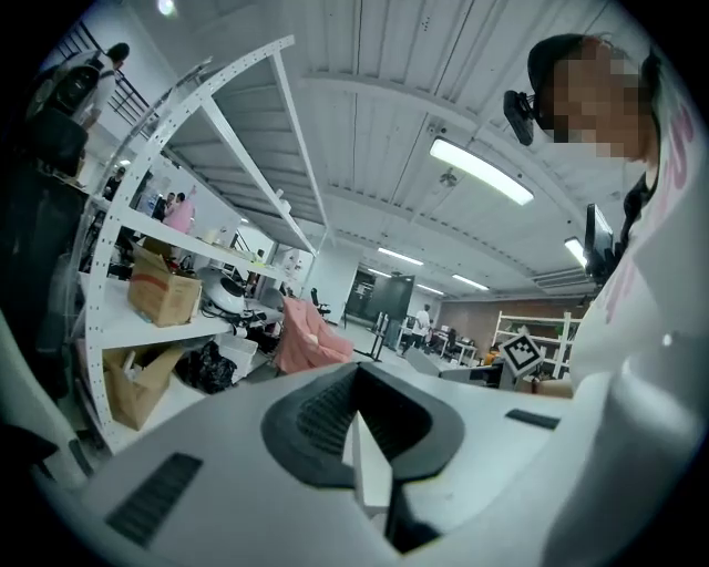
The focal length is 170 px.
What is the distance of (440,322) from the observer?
541.9cm

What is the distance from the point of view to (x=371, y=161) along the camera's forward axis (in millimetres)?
2025

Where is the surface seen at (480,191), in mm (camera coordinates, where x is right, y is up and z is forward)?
(1678, 1233, 1766)

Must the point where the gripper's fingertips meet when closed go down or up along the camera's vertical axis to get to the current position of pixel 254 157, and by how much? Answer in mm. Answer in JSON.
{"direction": "up", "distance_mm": 1112}

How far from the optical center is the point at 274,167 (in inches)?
46.59

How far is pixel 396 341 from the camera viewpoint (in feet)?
15.716

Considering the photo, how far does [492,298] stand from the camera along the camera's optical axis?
4.153 metres

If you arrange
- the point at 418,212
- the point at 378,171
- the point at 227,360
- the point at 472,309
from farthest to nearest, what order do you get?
the point at 472,309
the point at 418,212
the point at 378,171
the point at 227,360

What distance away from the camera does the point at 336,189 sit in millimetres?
2828

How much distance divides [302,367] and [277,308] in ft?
3.106

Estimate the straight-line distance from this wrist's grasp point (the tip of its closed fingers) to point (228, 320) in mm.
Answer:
1066

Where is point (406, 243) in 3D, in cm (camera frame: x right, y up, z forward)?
(132.1, 103.3, 422.2)

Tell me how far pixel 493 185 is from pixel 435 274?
378.9cm

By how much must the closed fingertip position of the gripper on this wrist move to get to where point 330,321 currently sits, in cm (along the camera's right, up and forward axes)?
(-87.6, -131.4, 547.6)

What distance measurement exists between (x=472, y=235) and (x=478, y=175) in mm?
1883

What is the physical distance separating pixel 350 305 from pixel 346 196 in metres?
3.747

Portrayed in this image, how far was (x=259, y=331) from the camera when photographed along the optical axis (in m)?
1.774

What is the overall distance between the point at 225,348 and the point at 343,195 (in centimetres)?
286.7

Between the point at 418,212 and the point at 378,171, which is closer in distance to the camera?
the point at 378,171

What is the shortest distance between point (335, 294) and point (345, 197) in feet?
11.500

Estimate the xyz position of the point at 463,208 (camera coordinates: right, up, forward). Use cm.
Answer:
(170.6, 116.6, 223.9)

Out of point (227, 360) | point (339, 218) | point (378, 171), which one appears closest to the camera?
point (227, 360)

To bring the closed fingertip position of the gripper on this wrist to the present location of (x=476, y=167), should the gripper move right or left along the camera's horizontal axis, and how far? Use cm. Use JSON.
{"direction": "right", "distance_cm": 112.9}

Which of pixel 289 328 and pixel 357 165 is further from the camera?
pixel 357 165

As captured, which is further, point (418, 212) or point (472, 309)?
point (472, 309)

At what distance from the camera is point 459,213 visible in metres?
2.377

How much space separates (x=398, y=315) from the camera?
8.766 feet
